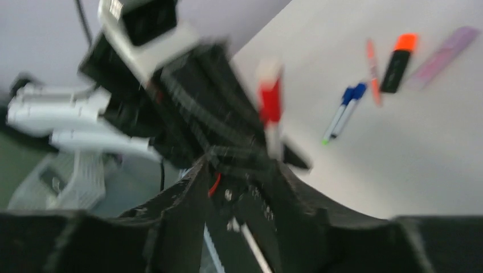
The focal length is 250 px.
<question>Depth to the lilac highlighter near (x=463, y=36), please. (Unit: mm) Roughly is fine.</question>
<answer>About 341mm.</answer>
<question>How far in front of the end effector tip, along its axis, is the orange cap near (x=408, y=39) in mm? Roughly is fine.</question>
<answer>About 280mm.</answer>
<question>Is the separation between the thin orange-red pen near (x=375, y=82) and the tool tip below 500mm?</question>
<answer>Yes.</answer>
<question>Exercise: find the lateral displacement from the fingertips to the lilac highlighter near (x=463, y=36). (Unit: mm) Roughly is fine.</question>
<answer>311mm to the right.</answer>
<question>how much left or right till im lined up with the orange cap near (x=408, y=39)
(Unit: mm) Roughly is fine.</question>
<answer>263mm to the right.</answer>
